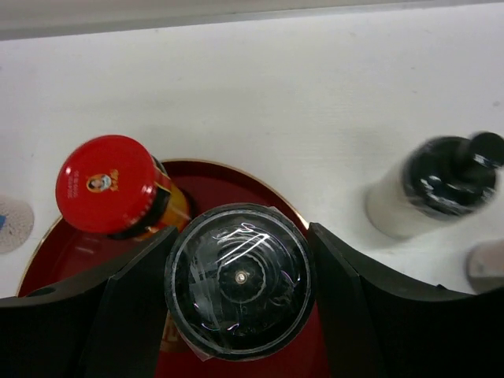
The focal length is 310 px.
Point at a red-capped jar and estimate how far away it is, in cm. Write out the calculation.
Location: (116, 192)
Edge pixels: (123, 136), (123, 238)
Apparent size = 238 - 136 = 102 px
Actual size ≈ 6.7 cm
Depth = focal length · actual size / apparent size = 310 · 6.7 / 102 = 20.4 cm
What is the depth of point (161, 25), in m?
0.408
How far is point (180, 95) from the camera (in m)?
0.371
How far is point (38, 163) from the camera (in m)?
0.358
